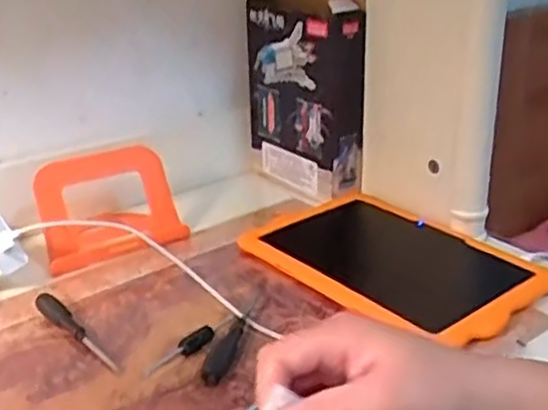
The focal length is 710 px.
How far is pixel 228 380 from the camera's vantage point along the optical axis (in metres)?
0.543

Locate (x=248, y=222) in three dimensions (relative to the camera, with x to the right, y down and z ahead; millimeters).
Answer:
(-28, 19, 773)

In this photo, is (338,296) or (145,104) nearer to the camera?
(338,296)

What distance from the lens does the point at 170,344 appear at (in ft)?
1.934

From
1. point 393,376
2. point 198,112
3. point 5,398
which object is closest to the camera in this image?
point 393,376

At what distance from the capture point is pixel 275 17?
80.5 cm

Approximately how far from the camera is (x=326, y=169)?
81.1cm

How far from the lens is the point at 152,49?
2.619ft

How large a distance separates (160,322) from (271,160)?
0.346 meters

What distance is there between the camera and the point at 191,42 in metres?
0.808

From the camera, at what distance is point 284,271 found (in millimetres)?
675

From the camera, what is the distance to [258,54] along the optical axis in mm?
852

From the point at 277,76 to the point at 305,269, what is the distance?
27.4cm

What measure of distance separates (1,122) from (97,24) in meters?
0.144

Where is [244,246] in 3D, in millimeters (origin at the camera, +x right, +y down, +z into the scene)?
(-30, 42, 729)

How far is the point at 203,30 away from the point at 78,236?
0.903ft

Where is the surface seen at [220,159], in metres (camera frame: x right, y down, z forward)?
(-0.069, -0.058, 0.908)

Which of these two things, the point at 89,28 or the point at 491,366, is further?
the point at 89,28

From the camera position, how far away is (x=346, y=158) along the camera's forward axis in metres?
0.817

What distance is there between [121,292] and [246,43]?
35.7 centimetres

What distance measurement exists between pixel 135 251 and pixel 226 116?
25.3 centimetres

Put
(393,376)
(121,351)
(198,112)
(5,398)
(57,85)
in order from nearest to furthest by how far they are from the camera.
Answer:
(393,376), (5,398), (121,351), (57,85), (198,112)

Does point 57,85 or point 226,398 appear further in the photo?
point 57,85
